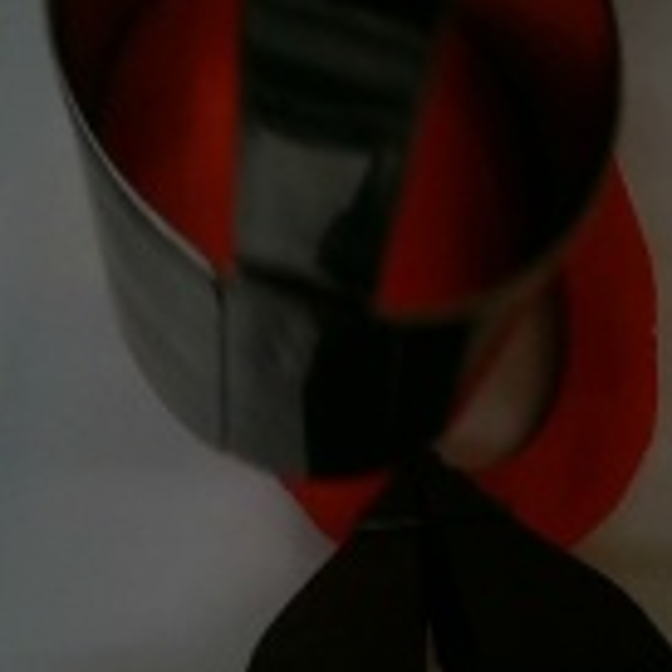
Which is nearer to the camera, would you say: the point at x=17, y=7 or the point at x=66, y=478? Return JSON. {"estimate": "point at x=66, y=478"}
Please determine how far apart the point at x=26, y=174 and the point at x=174, y=443 are. Use m. Return JSON. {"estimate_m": 0.058}
Could you estimate how far the point at x=174, y=443 is from the camera? Use m. Return JSON. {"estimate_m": 0.161}
camera distance: the point at x=2, y=600 less than the point at x=26, y=174? Return JSON. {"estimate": true}
what depth is the point at x=105, y=546 at
Use m. Return JSON. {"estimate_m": 0.155}
Say the depth of the point at x=85, y=389. Use m. Return JSON. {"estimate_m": 0.163}
